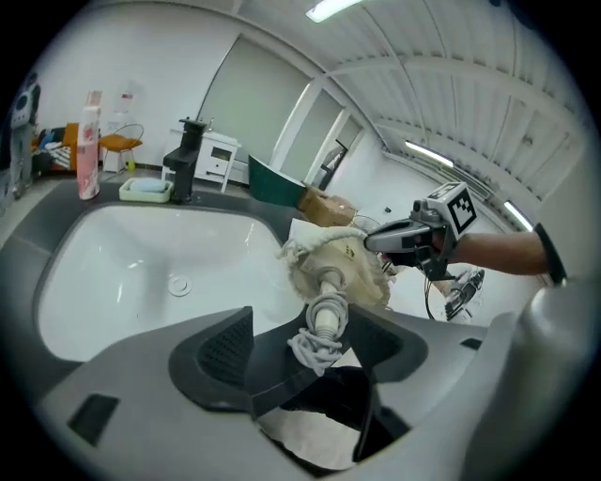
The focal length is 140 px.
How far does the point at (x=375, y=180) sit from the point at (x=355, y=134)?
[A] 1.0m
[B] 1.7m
[B]
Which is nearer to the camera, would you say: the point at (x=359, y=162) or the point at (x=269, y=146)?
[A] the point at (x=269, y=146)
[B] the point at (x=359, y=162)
[A]
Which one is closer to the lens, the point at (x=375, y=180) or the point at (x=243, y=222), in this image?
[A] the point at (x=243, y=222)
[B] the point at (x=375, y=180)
[A]
